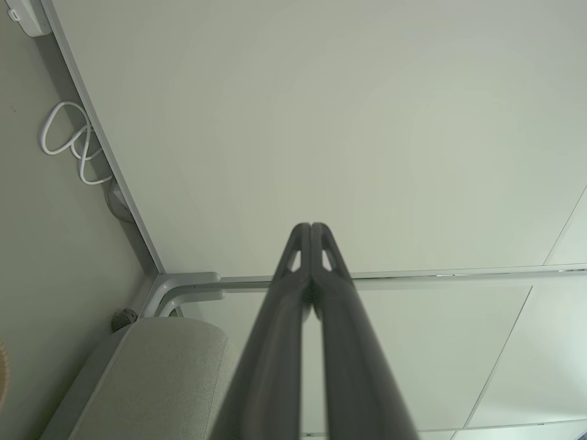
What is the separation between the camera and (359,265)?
34.42 inches

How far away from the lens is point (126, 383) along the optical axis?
22.66 inches

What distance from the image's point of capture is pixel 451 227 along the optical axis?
769mm

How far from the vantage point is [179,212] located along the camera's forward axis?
795mm

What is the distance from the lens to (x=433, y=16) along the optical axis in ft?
1.642

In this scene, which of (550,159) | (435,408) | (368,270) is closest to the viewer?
(550,159)

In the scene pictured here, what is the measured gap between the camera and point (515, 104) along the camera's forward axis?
0.574 metres

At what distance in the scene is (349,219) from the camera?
0.777 meters

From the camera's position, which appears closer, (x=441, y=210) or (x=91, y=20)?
(x=91, y=20)

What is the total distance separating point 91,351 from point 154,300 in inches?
7.58

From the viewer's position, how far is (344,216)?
0.773 m

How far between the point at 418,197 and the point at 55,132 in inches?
32.44

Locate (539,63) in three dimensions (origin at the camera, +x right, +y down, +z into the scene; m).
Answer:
(0.485, -0.309, 0.525)

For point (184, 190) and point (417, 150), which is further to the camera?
point (184, 190)

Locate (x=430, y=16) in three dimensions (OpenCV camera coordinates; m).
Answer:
(0.247, -0.370, 0.502)

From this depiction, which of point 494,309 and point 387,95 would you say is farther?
point 494,309

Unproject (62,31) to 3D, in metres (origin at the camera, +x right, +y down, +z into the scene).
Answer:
(-0.433, -0.354, 0.561)

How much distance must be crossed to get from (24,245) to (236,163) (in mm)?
426

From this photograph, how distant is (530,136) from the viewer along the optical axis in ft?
2.003

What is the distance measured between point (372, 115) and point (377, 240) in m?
0.350

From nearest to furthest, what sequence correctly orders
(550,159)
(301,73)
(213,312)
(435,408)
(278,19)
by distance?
(278,19), (301,73), (550,159), (213,312), (435,408)

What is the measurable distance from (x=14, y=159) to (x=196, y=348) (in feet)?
1.610

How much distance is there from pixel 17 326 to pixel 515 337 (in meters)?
1.376
